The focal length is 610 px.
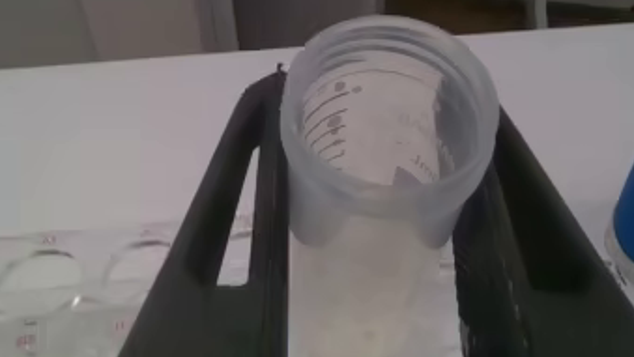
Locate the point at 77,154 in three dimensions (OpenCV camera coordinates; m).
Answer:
(-0.126, -0.013, 0.320)

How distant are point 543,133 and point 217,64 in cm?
19.1

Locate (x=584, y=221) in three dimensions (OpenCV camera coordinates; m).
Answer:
(0.131, 0.021, 0.301)

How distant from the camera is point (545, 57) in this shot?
0.370 meters

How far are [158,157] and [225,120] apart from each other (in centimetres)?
4.2

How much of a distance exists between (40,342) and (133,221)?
9.4 cm

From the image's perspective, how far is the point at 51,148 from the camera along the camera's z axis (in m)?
0.321

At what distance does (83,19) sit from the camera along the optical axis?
1.127 meters

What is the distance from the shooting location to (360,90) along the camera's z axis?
0.119 m

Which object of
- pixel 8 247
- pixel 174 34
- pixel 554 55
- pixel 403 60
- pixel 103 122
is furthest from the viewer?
pixel 174 34

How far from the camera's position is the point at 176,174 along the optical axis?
313mm

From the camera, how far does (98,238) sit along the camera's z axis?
21.6 cm

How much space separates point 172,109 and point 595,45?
0.865 ft

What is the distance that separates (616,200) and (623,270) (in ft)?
0.135

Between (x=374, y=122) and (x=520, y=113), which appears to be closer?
(x=374, y=122)

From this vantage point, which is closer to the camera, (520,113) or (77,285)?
(77,285)

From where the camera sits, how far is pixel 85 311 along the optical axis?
0.216 m

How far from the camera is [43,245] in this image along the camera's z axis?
0.701 ft

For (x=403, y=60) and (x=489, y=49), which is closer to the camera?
(x=403, y=60)

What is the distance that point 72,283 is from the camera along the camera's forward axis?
21.8 centimetres

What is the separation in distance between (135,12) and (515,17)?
91.7cm

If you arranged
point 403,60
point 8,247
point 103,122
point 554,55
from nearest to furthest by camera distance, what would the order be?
point 403,60
point 8,247
point 103,122
point 554,55

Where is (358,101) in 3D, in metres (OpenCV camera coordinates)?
(0.008, -0.016, 0.121)
